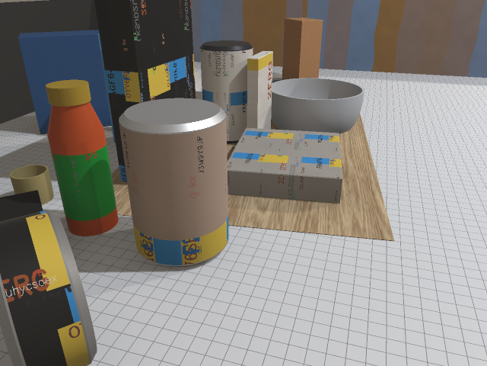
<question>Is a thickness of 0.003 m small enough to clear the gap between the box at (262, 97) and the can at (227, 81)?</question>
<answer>yep</answer>
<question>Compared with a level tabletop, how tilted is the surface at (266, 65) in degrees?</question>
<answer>~90°</answer>
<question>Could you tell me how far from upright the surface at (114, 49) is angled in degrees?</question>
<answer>~0°</answer>
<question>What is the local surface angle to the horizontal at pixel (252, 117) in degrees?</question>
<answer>~90°</answer>
